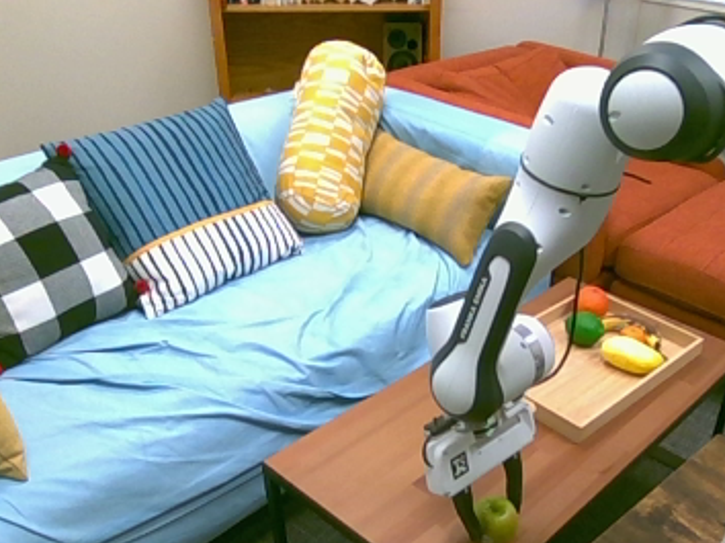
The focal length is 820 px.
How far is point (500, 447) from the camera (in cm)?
116.2
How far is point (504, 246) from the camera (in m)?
0.89
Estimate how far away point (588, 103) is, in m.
0.81
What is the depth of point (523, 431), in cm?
119.3
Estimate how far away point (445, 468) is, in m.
1.09
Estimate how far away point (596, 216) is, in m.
0.89
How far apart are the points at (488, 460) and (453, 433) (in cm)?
7.2
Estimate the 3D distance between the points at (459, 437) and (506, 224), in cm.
32.9
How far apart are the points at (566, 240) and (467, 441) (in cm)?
34.3
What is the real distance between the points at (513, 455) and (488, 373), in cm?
28.2
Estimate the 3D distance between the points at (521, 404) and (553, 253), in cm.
33.5
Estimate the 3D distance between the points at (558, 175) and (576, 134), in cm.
4.6
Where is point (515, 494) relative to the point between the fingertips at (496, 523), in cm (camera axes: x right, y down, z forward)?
2.8, -4.0, 1.0
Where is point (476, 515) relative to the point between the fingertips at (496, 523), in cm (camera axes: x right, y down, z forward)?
-3.3, -2.1, -4.9
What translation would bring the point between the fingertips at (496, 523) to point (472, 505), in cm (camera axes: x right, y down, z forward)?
-3.9, -3.6, -5.7
